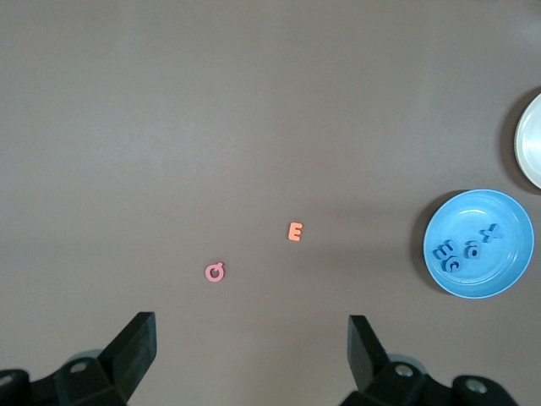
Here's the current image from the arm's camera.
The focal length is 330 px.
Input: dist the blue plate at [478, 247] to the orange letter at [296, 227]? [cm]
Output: 33.3 cm
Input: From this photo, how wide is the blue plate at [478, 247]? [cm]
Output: 19.6 cm
